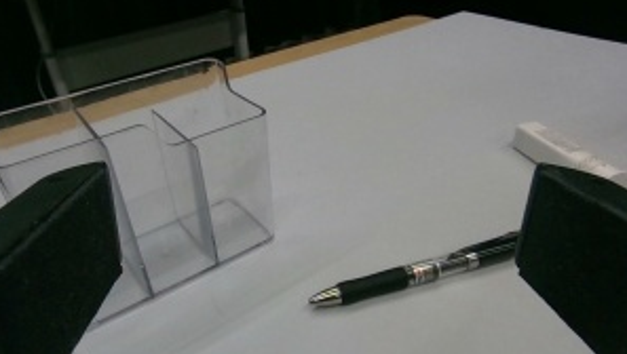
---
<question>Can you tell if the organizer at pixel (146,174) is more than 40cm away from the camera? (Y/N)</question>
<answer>N</answer>
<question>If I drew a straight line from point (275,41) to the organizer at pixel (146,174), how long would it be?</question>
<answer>Around 256.5cm</answer>
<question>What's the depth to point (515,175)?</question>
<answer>Around 34.4cm</answer>
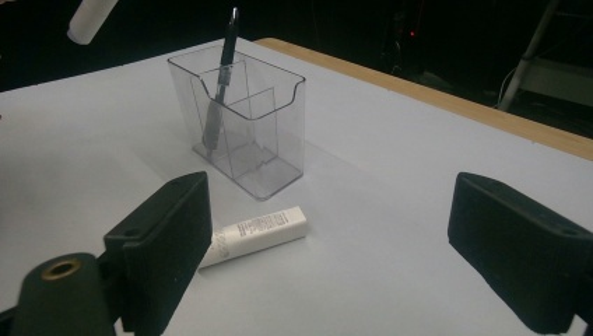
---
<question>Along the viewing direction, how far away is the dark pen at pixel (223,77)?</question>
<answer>Around 28.9cm</answer>
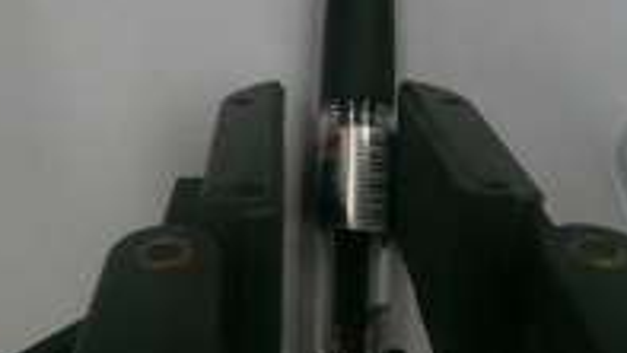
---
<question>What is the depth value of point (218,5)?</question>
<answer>Around 11.4cm</answer>
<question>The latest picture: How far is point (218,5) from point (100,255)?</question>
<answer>Around 4.5cm</answer>
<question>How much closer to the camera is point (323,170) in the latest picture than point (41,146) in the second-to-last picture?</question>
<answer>25.5cm</answer>
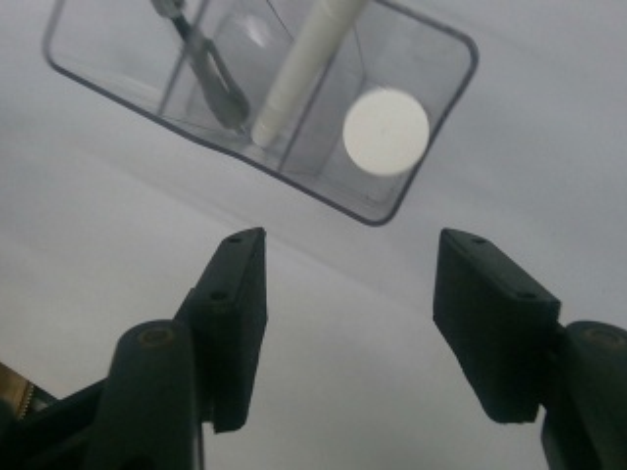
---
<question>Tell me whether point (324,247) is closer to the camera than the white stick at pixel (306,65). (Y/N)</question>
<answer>N</answer>
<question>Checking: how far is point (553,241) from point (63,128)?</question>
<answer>Around 28.0cm</answer>
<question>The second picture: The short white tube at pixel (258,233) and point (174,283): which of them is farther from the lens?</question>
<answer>The short white tube at pixel (258,233)</answer>
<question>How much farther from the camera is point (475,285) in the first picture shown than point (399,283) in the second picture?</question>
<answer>3.4cm</answer>
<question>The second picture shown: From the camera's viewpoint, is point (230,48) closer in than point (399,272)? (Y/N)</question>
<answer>N</answer>
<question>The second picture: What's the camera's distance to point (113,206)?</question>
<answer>Around 27.4cm</answer>
